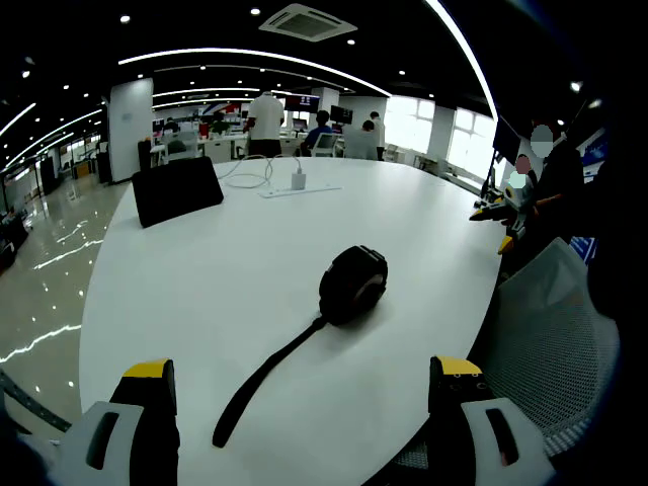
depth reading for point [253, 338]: 22.7 cm.
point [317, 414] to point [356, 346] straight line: 9.4 cm.
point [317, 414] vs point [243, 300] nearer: Point [317, 414].
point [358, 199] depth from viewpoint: 65.0 cm.
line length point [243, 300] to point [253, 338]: 6.3 cm.
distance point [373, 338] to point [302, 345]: 8.8 cm.
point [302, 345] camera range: 22.8 cm.
